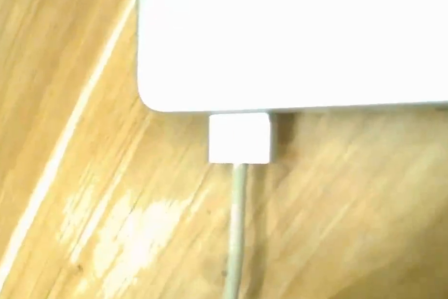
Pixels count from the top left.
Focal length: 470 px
<question>Before I do anything, I need to know how wide the small connector is. (Unit: centimeters) Return JSON.</question>
<answer>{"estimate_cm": 1.6}</answer>
